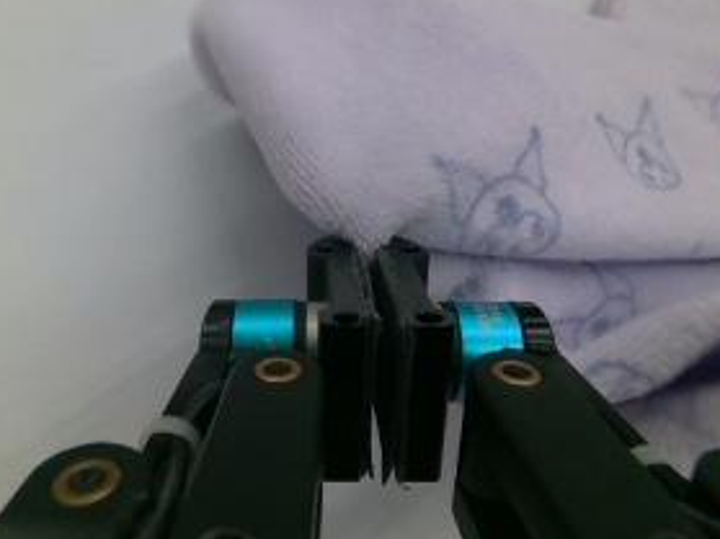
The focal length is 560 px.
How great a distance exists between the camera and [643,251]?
13.6cm

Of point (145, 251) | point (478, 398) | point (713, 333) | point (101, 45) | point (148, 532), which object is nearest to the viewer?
point (148, 532)

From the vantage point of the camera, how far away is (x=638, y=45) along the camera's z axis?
189 millimetres

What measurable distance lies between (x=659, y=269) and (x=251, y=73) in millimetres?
110

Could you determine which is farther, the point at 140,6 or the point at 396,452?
the point at 140,6

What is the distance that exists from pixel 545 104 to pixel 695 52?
0.279 ft

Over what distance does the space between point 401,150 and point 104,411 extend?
0.285ft

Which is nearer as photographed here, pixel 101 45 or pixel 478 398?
pixel 478 398

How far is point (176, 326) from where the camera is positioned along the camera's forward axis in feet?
0.433

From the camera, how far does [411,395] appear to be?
80 mm

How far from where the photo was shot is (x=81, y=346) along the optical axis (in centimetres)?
12.5

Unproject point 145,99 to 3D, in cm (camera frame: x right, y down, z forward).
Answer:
(-6.2, -5.0, 15.7)

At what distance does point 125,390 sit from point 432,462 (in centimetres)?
7.6

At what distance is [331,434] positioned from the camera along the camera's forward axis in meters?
0.082

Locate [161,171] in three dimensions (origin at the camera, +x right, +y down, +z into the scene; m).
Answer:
(-0.054, -0.027, 0.148)

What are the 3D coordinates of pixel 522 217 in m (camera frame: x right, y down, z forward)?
(0.034, -0.011, 0.123)

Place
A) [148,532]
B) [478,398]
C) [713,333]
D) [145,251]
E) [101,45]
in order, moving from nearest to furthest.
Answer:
1. [148,532]
2. [478,398]
3. [713,333]
4. [145,251]
5. [101,45]

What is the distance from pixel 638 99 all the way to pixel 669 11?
6.0 cm

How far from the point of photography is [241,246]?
0.144 meters

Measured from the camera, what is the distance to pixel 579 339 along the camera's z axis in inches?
5.06

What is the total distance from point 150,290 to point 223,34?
64 mm

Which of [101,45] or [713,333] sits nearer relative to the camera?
[713,333]

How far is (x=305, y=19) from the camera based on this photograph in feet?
0.438
